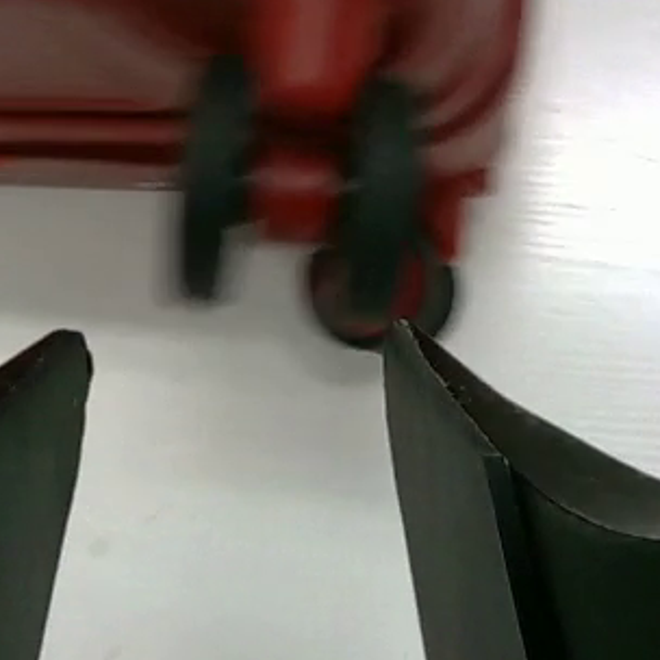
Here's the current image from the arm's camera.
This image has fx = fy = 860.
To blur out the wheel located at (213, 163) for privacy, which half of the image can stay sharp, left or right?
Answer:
Right
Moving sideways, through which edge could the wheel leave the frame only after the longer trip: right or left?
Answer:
Right
